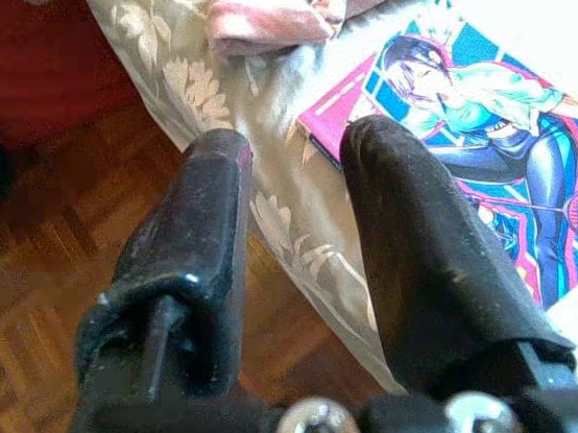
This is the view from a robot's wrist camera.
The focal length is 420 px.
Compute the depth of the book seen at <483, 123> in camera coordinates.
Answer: 0.297 meters
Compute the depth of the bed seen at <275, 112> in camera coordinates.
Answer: 0.339 meters
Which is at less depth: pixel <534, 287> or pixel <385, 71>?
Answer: pixel <534, 287>
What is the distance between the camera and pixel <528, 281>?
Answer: 0.268 meters
